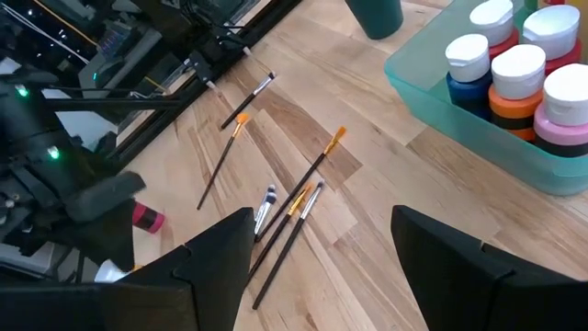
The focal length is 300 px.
### Someone who gets it right says the white cap at 466,51 is on which side of the gripper in the camera view, left or right?
right

### If the camera faces along -z, as in OpenGL, which would have the smaller z coordinate, the paintbrush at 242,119 or the white cap at 466,51?
the paintbrush

### After mirroring the image horizontally, which of the two has the smaller x coordinate, the white cap at 466,51 or the paintbrush?
the white cap

### If the two objects were slid sideways until they lined up along the camera's line of sight, which would be blocked from view, the white cap at 466,51 or the paintbrush?
the paintbrush

### If this photo were flipped vertically, would the paintbrush appear on the right or left side of the gripper?
left

